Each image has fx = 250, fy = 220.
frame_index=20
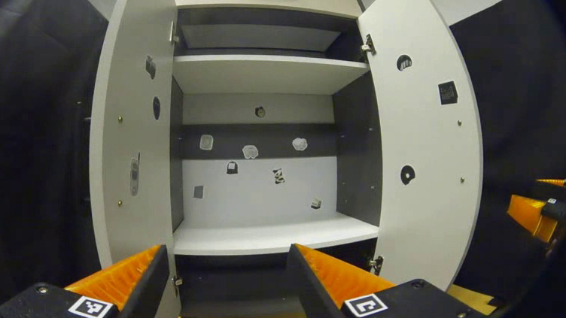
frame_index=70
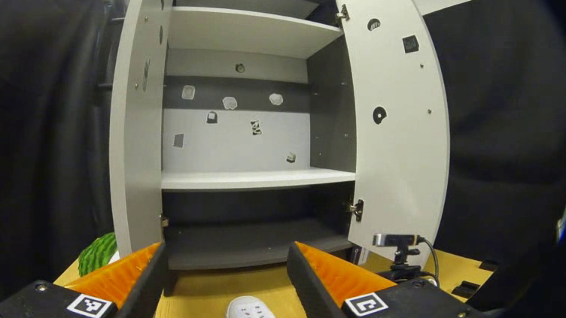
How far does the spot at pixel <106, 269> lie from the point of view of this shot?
3.5 inches
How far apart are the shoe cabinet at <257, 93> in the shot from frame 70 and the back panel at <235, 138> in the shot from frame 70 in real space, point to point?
7.4 inches
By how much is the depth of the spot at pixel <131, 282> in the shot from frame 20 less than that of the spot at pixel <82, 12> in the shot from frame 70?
18.4 inches
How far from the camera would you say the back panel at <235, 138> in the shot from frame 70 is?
29.7 inches
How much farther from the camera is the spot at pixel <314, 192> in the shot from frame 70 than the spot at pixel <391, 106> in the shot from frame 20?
13.3 inches
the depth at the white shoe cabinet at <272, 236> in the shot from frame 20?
21.4 inches
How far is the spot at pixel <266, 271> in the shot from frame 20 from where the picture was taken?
26.4 inches
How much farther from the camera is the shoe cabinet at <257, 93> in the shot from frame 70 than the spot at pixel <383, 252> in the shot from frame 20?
11.4 inches
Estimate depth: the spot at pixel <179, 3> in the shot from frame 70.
22.4 inches
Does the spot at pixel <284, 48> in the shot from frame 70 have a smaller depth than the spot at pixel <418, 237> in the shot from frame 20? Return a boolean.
false
